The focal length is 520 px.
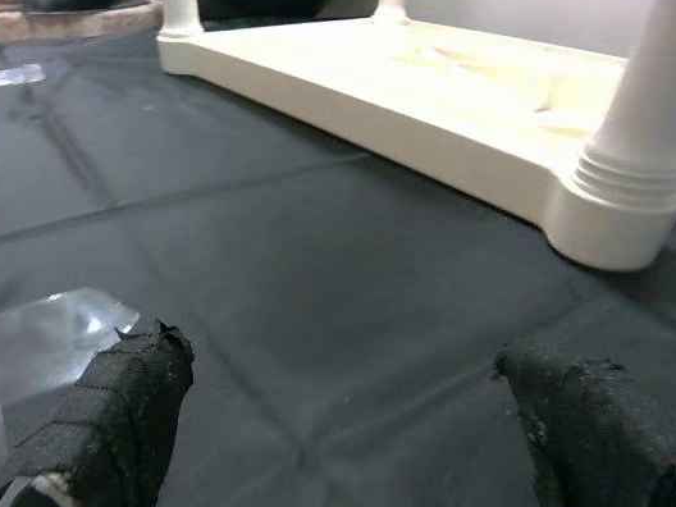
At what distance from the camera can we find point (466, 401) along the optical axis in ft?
0.576

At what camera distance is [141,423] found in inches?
3.08

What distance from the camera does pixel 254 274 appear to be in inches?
9.36

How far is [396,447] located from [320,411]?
2.7cm

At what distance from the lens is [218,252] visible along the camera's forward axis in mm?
253

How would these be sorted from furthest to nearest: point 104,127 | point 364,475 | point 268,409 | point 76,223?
1. point 104,127
2. point 76,223
3. point 268,409
4. point 364,475

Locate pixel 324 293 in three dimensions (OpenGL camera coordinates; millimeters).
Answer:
(-6, -18, -228)

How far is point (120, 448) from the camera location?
0.071 m

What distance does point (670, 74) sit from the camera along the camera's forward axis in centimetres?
22.7

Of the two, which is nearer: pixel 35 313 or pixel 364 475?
pixel 364 475

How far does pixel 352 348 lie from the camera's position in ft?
0.648

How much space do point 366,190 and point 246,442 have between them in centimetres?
19.9

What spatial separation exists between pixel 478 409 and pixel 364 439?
0.132 feet

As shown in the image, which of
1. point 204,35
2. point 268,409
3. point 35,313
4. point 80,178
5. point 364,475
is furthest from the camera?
point 204,35

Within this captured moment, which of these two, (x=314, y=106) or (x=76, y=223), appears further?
(x=314, y=106)

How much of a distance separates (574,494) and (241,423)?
0.107 m

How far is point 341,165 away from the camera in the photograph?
1.171 ft

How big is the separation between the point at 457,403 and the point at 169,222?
0.588ft

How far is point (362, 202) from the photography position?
0.308m

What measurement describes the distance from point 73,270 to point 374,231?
148 mm

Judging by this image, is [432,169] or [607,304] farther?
[432,169]

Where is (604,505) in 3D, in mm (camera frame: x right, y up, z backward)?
(38, -36, -75)

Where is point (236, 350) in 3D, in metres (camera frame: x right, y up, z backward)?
(-0.038, -0.036, -0.194)
